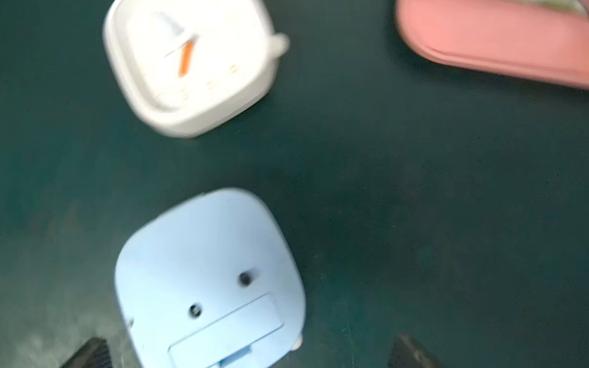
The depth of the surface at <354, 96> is 24.0cm.
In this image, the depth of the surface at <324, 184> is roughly 22.7cm.
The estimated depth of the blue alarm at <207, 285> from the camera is 17.0cm.
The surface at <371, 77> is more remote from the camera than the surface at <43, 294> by 5.9cm.
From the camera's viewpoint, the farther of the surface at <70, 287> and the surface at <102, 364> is the surface at <70, 287>.
